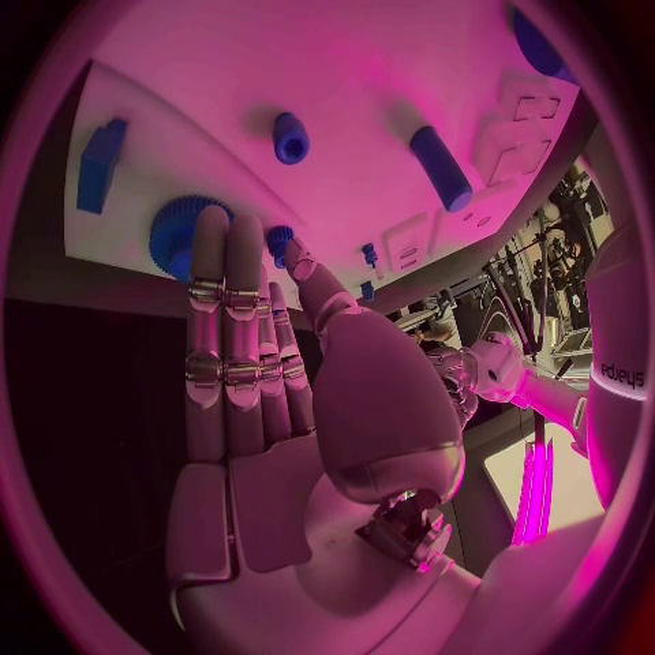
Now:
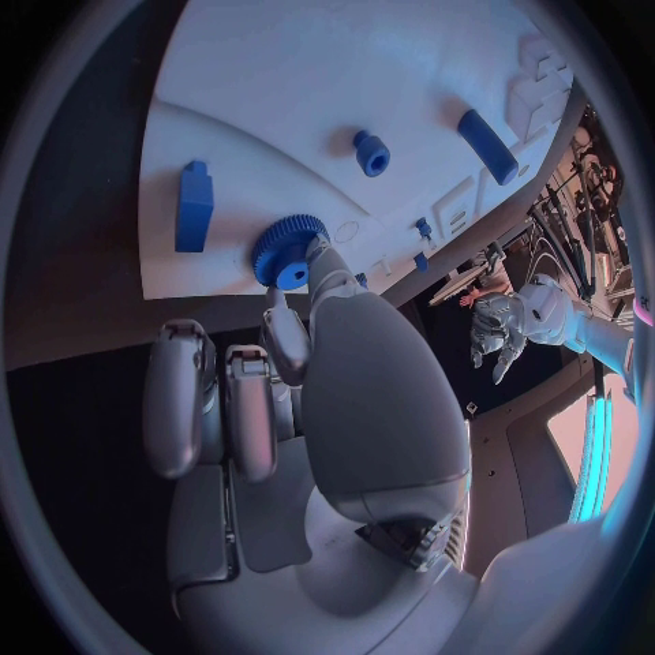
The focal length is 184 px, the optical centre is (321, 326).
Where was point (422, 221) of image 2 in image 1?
[369, 247]
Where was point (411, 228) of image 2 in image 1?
[357, 252]
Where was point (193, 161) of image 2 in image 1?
[116, 119]
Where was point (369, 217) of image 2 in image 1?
[305, 226]
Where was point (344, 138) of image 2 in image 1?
[264, 118]
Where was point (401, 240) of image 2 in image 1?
[345, 262]
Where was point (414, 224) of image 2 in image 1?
[360, 248]
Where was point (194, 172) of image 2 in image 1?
[111, 130]
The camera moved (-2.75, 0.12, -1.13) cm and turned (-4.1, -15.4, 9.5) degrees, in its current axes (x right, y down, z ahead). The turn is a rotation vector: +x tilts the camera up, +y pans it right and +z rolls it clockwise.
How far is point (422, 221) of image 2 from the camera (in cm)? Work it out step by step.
Match in image 1: (369, 247)
Lens distortion: too large to triangulate
Depth by eye ~ 17.1 cm
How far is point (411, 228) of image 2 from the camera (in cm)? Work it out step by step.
Match in image 1: (357, 252)
Lens distortion: too large to triangulate
Depth by eye ~ 18.4 cm
